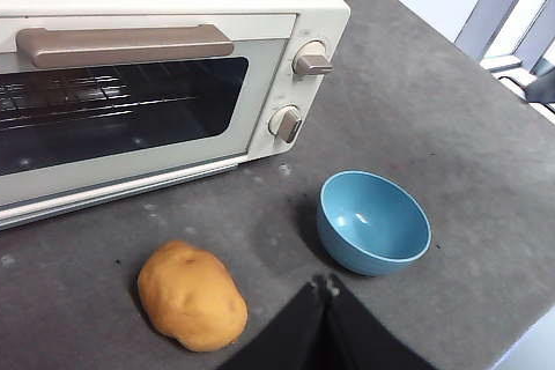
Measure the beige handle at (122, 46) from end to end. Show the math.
Actual size ≈ 13.3 cm
Opposite edges: (18, 48), (233, 44)
Apparent size = √((233 − 18)² + (48 − 44)²) = 215 px
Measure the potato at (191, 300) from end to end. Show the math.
Actual size ≈ 8.9 cm
Opposite edges: (162, 245), (217, 348)
Apparent size = √((217 − 162)² + (348 − 245)²) = 117 px
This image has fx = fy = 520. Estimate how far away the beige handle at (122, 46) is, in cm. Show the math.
Distance from the camera = focal length × actual size / apparent size = 520 × 13.3 / 215 = 32.2 cm
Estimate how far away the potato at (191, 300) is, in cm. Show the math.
Distance from the camera = focal length × actual size / apparent size = 520 × 8.9 / 117 = 39.6 cm
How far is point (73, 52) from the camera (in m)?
0.30
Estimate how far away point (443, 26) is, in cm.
167.0
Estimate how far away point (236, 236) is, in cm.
50.6
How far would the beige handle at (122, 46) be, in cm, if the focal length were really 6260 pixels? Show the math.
Distance from the camera = focal length × actual size / apparent size = 6260 × 13.3 / 215 = 387.2 cm
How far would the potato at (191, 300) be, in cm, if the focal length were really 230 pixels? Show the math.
Distance from the camera = focal length × actual size / apparent size = 230 × 8.9 / 117 = 17.5 cm
